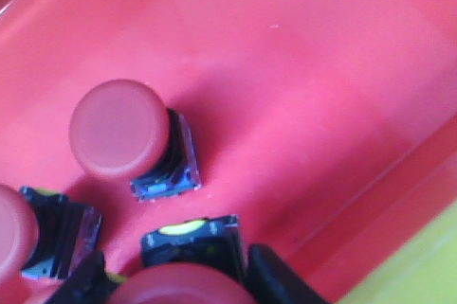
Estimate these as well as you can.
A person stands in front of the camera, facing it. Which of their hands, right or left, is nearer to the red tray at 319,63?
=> left
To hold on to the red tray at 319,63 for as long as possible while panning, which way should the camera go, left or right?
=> right
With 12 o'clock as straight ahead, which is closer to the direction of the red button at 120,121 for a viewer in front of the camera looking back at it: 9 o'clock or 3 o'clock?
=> 3 o'clock
